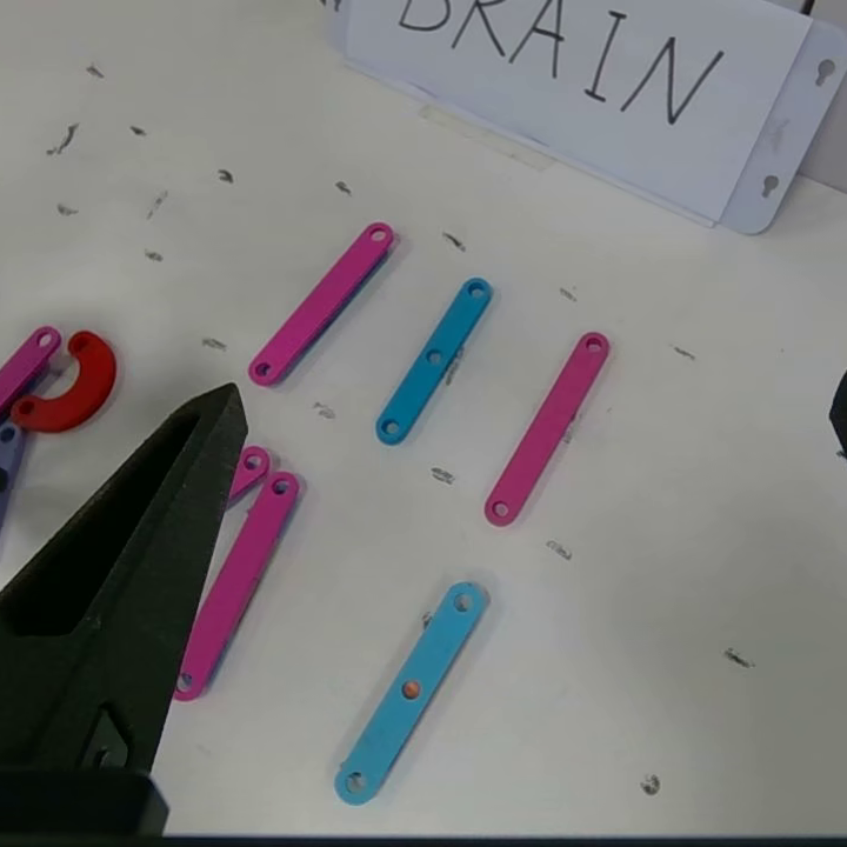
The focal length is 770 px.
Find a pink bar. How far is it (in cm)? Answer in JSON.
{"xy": [571, 389], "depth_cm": 43.8}
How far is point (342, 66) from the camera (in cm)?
55.6
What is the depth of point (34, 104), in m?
0.567
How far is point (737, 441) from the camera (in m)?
0.426
